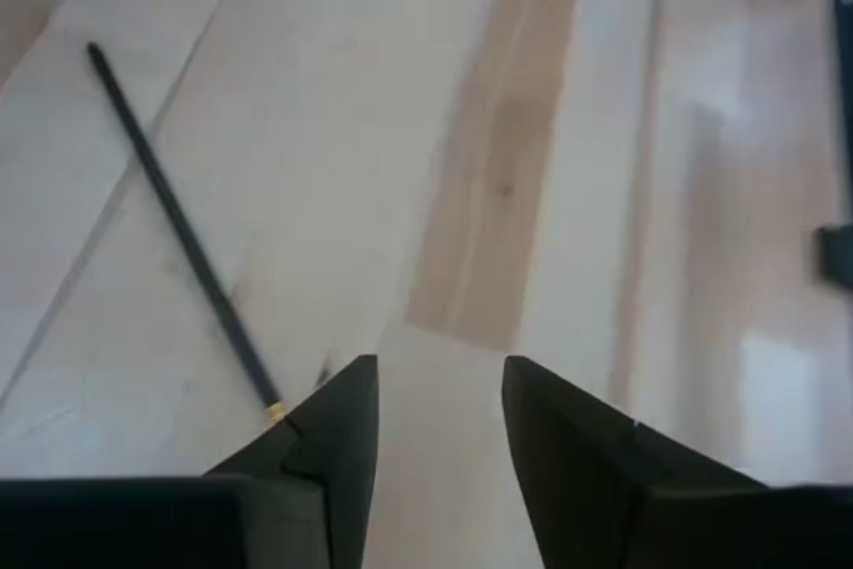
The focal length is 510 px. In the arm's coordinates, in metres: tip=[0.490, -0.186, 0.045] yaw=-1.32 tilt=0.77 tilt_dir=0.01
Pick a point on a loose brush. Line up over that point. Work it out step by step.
Loose brush: at (184, 225)
Where the gripper would land: (404, 413)
Error right in the image: about -0.070 m
Error up in the image: about 0.053 m
Image right, in the arm's axes = (cos(yaw), sin(yaw)) = (cos(-1.32), sin(-1.32)) = (0.248, -0.969)
Image up, in the arm's axes = (-sin(yaw), cos(yaw)) = (0.969, 0.248)
Move = error right * image right + error up * image up = -0.070 * (0.248, -0.969) + 0.053 * (0.969, 0.248) = (0.034, 0.081) m
Target = tip + move = (0.490, -0.186) + (0.034, 0.081) = (0.524, -0.105) m
Distance to move = sqrt(0.034^2 + 0.081^2) = 0.088 m
Already lined up (within 0.02 m)? 0.088 >= 0.02, so no
